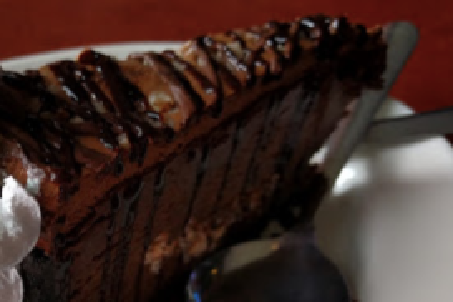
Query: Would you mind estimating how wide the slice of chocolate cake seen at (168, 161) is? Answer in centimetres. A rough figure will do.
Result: 6 centimetres, roughly.
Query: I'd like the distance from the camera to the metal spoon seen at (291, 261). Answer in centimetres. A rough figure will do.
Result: Its depth is about 34 centimetres.
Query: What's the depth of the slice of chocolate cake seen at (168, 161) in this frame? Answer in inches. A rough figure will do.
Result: About 12 inches.
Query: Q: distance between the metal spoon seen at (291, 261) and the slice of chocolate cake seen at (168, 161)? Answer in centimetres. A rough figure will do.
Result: Roughly 5 centimetres in a straight line.
